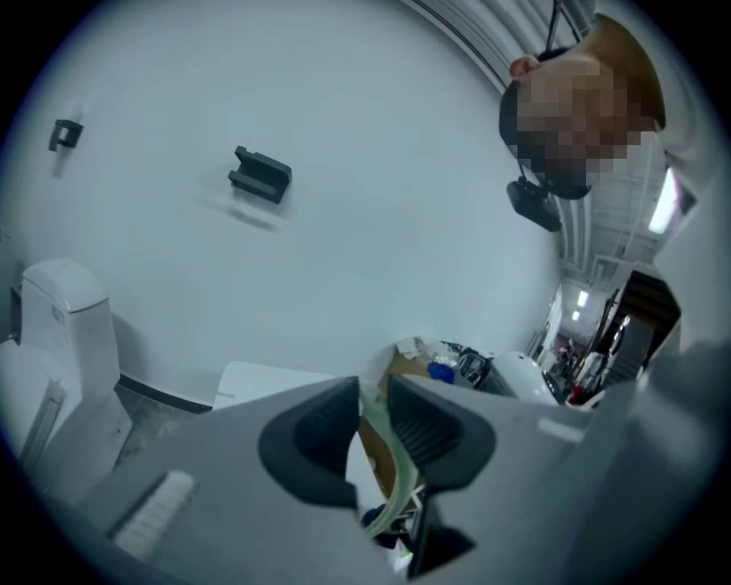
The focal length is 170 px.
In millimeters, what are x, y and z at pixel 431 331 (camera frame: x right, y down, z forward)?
(358, 223, 914)

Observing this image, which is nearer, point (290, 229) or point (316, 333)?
point (290, 229)

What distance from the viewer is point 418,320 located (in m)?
0.849

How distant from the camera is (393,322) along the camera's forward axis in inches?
31.19

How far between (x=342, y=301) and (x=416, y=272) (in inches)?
13.93

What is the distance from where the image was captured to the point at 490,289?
40.36 inches

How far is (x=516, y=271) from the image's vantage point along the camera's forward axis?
111.9cm

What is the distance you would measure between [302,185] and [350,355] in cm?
71.1

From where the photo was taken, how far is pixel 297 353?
2.177ft

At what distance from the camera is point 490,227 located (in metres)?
0.863

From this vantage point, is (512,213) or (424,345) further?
(512,213)

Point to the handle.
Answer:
(394,487)

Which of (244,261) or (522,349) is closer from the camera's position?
(244,261)

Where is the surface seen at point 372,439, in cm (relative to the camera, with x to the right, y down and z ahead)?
(3.3, 81.4, 77.8)

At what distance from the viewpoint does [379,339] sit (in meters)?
0.794

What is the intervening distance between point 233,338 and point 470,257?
1.179 metres

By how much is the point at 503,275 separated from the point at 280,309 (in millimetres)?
1384

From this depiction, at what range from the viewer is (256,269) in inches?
20.45
